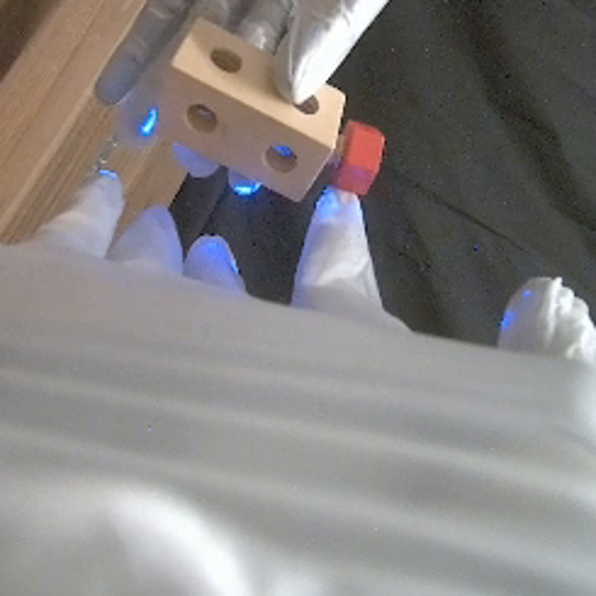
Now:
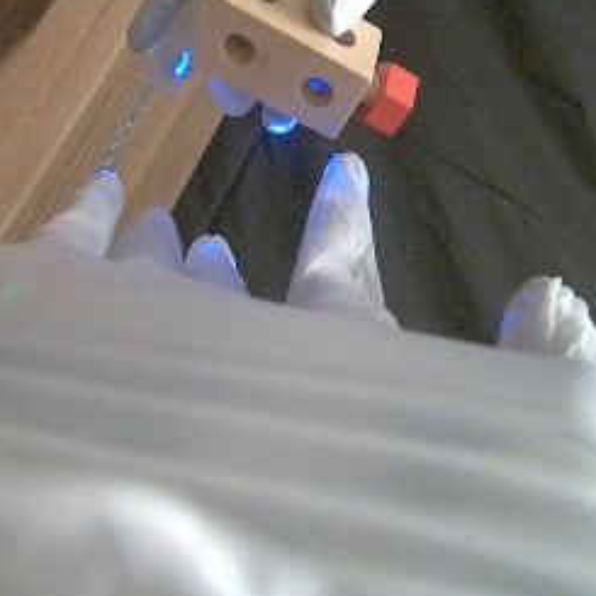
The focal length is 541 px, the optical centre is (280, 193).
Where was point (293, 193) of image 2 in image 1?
[270, 232]
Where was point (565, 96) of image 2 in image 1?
[540, 127]
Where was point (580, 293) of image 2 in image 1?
hidden
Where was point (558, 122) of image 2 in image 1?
[534, 153]
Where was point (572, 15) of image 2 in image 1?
[546, 48]
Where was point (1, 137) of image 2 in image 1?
out of view
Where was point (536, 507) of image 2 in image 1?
on the gripper
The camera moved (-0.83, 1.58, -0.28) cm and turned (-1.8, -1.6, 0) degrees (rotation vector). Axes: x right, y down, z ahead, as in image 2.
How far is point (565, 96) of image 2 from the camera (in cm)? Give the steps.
In image 1: (540, 127)
Lens distortion: small, but non-square pixels can throw off triangulation
Depth by eye ≈ 78.7 cm
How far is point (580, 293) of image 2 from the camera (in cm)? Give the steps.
In image 1: hidden, so can't triangulate
Depth by eye ≈ 72.2 cm
